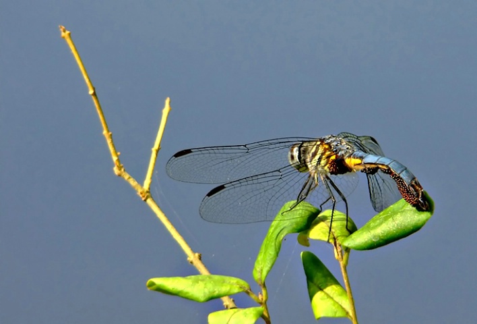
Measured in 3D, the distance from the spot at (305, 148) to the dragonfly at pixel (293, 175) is 0.3 inches.
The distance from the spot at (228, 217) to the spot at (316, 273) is 2.0 inches.
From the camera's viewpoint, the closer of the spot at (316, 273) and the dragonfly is the spot at (316, 273).
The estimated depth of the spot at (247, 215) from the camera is 7.6 inches.
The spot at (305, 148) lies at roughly 7.4 inches from the camera.
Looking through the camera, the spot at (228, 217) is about 7.6 inches away.
